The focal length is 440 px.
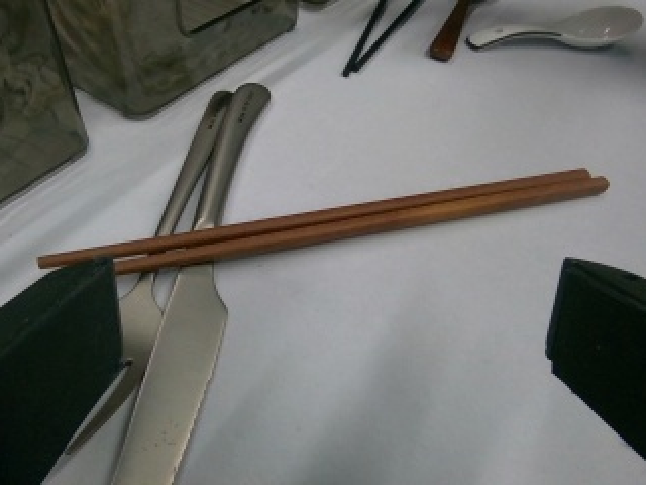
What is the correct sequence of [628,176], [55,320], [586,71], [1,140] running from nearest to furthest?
1. [55,320]
2. [1,140]
3. [628,176]
4. [586,71]

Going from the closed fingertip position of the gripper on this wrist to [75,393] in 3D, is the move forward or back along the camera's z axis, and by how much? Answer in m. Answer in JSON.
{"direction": "back", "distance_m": 0.046}

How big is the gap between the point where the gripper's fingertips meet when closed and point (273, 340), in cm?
5.0

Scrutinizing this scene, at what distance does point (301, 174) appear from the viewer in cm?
20.7

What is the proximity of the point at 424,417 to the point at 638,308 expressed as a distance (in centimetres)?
8.7

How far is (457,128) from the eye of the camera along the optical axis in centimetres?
25.1

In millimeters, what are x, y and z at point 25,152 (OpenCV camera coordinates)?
(-119, -36, 167)

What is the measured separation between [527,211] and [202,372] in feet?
0.546

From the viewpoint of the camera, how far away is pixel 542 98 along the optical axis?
28.7 centimetres

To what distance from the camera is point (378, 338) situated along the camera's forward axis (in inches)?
6.25

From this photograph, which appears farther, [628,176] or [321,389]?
[628,176]

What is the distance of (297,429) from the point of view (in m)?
0.134

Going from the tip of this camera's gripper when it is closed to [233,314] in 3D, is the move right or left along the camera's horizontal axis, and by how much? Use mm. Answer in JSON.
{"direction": "left", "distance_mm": 35}

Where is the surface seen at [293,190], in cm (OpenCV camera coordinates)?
(-1.4, -2.3, 20.0)

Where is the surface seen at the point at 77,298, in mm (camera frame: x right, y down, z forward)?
(-39, 9, 68)

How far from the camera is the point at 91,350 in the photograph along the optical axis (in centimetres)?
7.2

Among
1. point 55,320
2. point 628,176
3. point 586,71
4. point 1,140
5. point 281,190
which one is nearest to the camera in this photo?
point 55,320

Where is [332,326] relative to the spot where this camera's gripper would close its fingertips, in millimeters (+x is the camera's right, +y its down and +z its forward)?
(1, 23, 45)

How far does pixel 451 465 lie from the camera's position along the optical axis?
13.5 centimetres

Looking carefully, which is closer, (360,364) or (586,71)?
(360,364)

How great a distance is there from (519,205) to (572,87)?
144mm

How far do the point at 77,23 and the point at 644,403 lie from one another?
0.769 ft

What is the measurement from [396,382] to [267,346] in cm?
4.5

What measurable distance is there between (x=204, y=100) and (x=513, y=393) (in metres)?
0.198

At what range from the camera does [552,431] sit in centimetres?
14.7

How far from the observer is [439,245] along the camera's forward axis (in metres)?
0.192

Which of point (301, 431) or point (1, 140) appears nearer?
point (301, 431)
